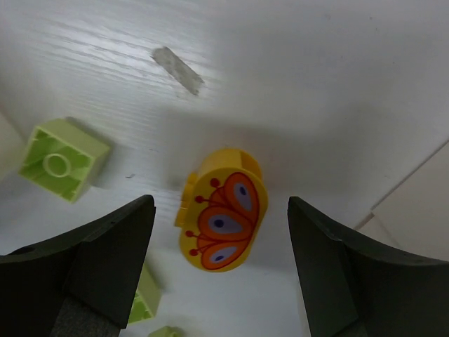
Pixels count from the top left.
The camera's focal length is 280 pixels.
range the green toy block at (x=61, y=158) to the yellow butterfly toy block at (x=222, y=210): 8.7cm
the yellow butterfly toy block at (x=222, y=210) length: 6.8cm
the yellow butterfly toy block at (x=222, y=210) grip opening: 4.7cm
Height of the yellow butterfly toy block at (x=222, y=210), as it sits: 3.1cm
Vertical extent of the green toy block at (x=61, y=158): 2.2cm
